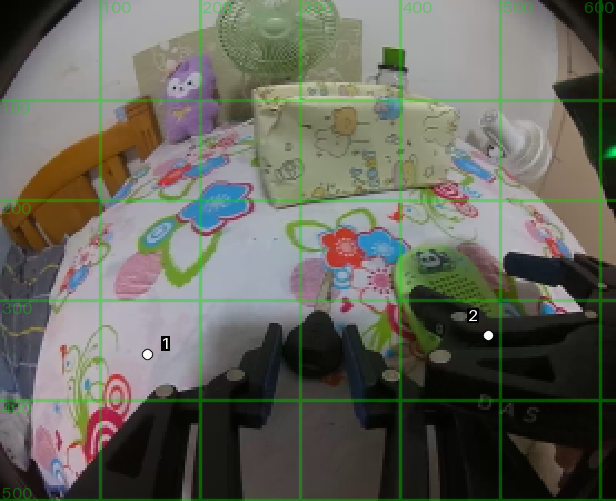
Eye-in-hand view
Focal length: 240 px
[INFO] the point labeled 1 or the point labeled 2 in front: point labeled 2
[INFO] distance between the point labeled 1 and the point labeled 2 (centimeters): 18
